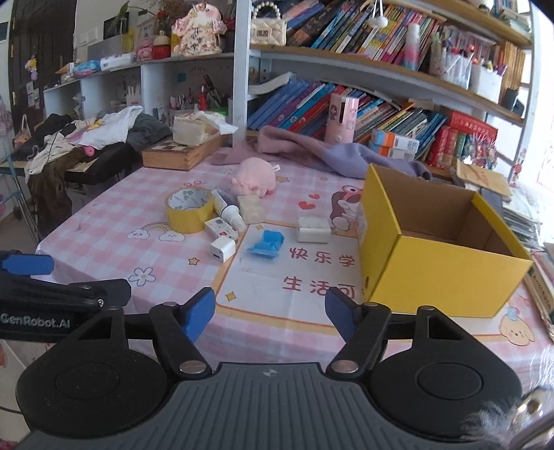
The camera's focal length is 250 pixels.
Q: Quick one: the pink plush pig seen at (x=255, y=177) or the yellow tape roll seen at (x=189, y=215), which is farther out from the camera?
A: The pink plush pig
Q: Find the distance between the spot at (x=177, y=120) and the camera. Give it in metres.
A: Approx. 0.602 metres
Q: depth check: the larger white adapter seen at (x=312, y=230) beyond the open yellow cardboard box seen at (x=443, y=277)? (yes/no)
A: Yes
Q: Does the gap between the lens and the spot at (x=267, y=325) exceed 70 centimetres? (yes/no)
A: No
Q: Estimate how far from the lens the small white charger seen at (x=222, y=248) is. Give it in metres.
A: Approx. 0.352 metres
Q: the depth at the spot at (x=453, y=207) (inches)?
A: Approx. 16.0 inches
